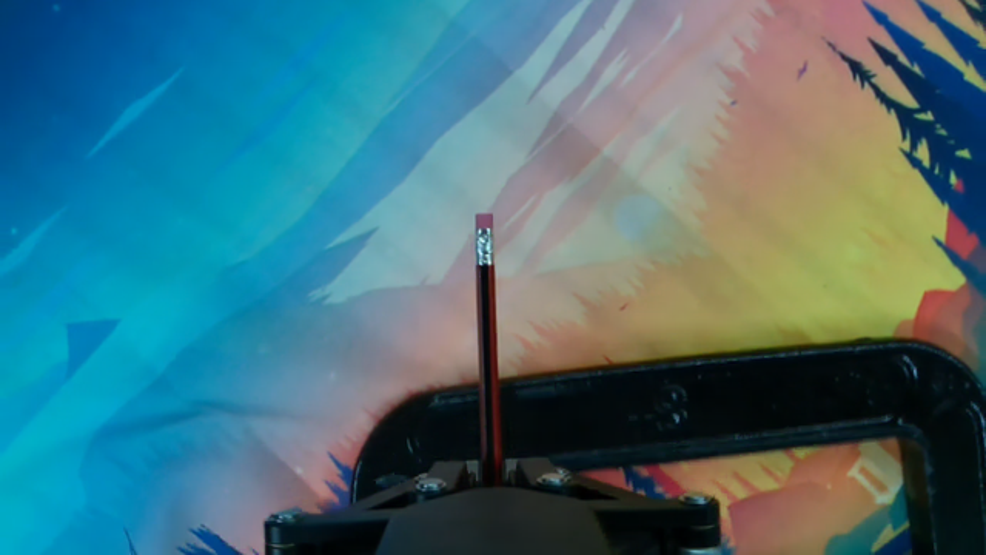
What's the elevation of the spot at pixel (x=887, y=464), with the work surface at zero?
Around 0 millimetres.
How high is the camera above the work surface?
Around 325 millimetres.
